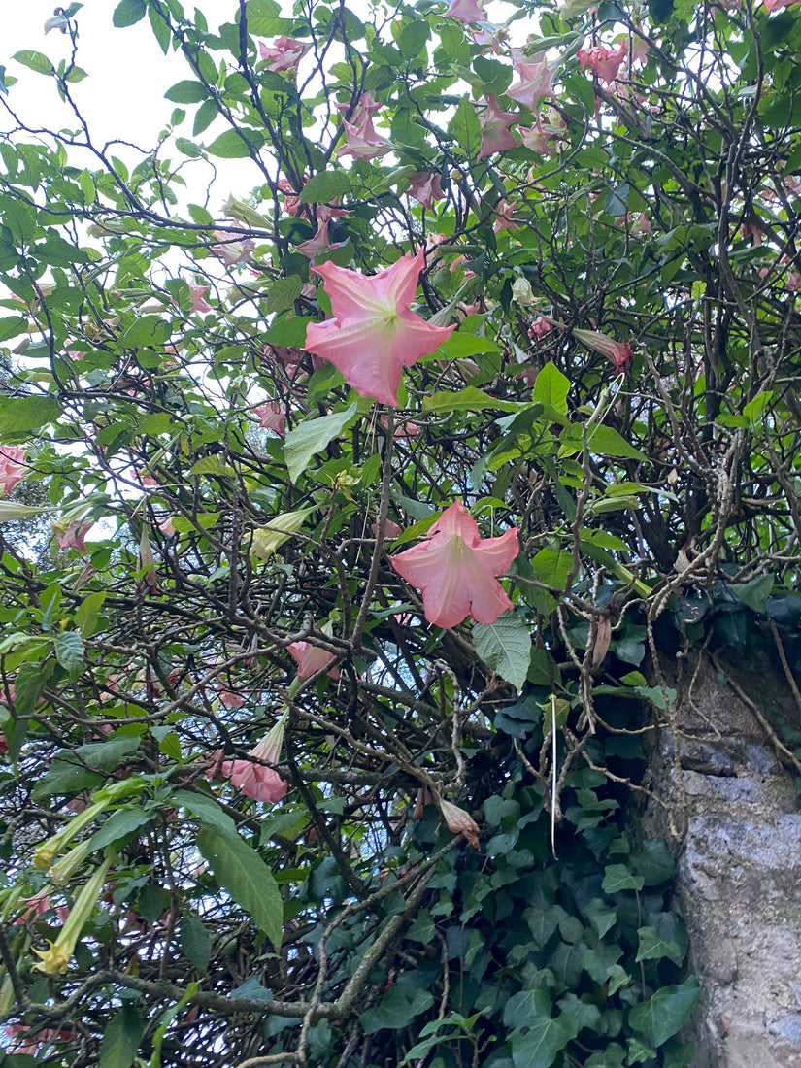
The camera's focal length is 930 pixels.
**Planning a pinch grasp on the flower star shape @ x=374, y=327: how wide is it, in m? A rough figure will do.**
approx. 0.15 metres

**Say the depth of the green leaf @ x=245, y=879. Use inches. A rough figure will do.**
approx. 37 inches

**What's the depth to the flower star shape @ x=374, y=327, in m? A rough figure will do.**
approx. 0.92 metres

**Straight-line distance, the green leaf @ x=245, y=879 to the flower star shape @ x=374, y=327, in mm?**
approx. 570 millimetres

